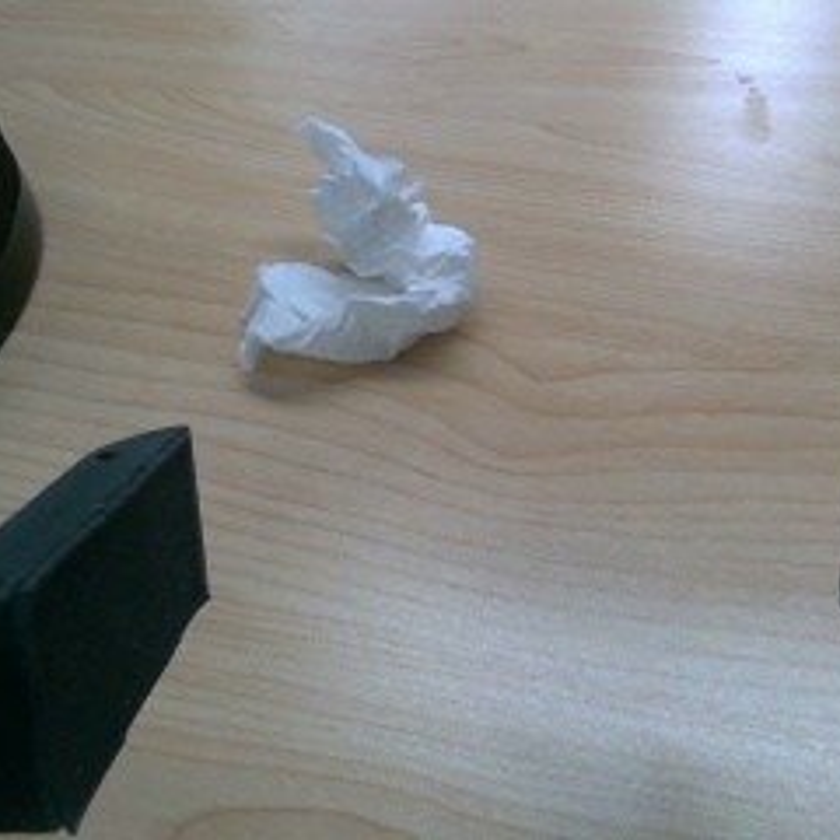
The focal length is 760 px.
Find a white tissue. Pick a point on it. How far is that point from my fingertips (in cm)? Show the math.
Where the fingertips would meet: pixel (513, 463), depth ≈ 11.2 cm
White tissue: pixel (334, 316), depth ≈ 18.2 cm
Ahead = object depth − fingertip depth = 18.2 − 11.2 = 7.0 cm
Right of the fingertips ≈ -3.7 cm
Down from the fingertips ≈ -3.1 cm
Distance = √(ahead² + right² + down²) = √(7.0² + (-3.7)² + (-3.1)²) = 8.5 cm
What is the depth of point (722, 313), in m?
0.204
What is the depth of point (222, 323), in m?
0.216
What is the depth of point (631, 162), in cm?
24.6
